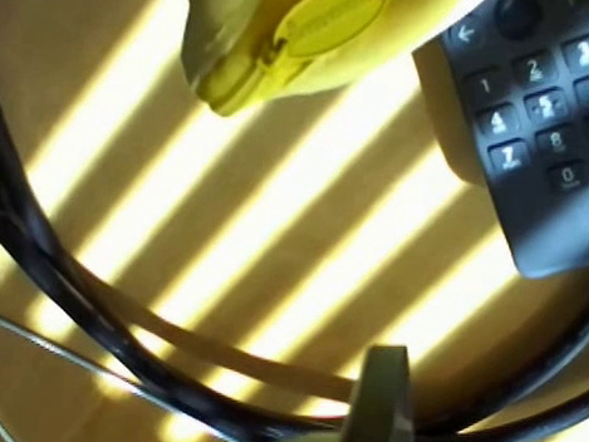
How far do you reckon the black keypad seen at (x=558, y=211) is from the spot at pixel (x=342, y=309)? -> 87 millimeters
Distance, the spot at pixel (x=475, y=91) to the spot at pixel (x=53, y=89)? -> 144 millimeters
Which of the spot at pixel (x=87, y=82) or the spot at pixel (x=19, y=354) is the shorter distance from the camera? -> the spot at pixel (x=87, y=82)
Say whether the black keypad seen at (x=558, y=211) sits closer to the lens than the spot at pixel (x=53, y=89) does. Write 1 for yes and 0 for no. -> 1
Which sits in front relative to the camera, the spot at pixel (x=475, y=91) or the spot at pixel (x=342, y=309)? -> the spot at pixel (x=475, y=91)
